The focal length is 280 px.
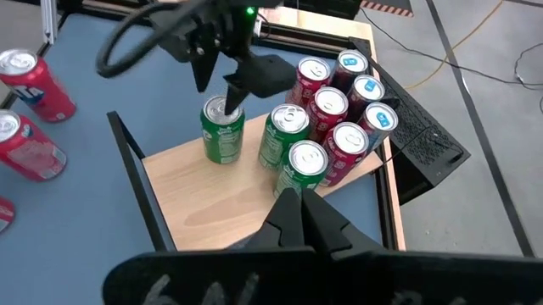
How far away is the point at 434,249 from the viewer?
4.872ft

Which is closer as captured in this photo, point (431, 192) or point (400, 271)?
point (400, 271)

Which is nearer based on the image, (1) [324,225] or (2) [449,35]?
(1) [324,225]

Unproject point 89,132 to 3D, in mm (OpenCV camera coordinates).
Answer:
(-351, -40, 514)

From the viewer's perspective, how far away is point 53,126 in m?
0.507

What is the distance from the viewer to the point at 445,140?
103.9 centimetres

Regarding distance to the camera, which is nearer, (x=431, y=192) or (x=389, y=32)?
(x=431, y=192)

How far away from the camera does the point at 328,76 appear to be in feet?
1.500

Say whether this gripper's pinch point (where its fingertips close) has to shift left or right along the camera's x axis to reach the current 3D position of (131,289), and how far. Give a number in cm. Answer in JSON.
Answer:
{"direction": "left", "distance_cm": 3.0}

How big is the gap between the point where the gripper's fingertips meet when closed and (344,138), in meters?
0.308

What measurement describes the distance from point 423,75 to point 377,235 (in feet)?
6.867

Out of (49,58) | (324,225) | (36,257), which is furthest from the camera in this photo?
(49,58)

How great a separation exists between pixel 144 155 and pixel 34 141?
14.9 cm

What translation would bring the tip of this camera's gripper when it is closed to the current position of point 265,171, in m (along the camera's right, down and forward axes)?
(-0.027, 0.013, 0.378)

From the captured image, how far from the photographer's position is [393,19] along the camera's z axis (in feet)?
8.177

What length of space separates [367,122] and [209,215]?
0.286 meters

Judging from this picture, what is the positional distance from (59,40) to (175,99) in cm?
30.3

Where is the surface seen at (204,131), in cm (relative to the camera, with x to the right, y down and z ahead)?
(-10.4, -3.3, 40.6)

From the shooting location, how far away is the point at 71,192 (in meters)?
0.458

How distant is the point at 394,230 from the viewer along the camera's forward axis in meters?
0.515

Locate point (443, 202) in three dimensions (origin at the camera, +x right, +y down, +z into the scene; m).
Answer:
(1.017, 0.297, 1.645)

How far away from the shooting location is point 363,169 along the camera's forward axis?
20.69 inches

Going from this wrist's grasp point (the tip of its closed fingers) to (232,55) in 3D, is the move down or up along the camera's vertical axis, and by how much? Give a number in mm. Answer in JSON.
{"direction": "up", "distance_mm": 133}

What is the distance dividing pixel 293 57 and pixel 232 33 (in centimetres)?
43.9

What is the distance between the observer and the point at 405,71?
7.108 feet

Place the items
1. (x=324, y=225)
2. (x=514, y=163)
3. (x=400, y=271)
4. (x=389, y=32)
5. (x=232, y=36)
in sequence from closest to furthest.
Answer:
(x=400, y=271), (x=324, y=225), (x=232, y=36), (x=514, y=163), (x=389, y=32)

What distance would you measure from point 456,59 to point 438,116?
761 mm
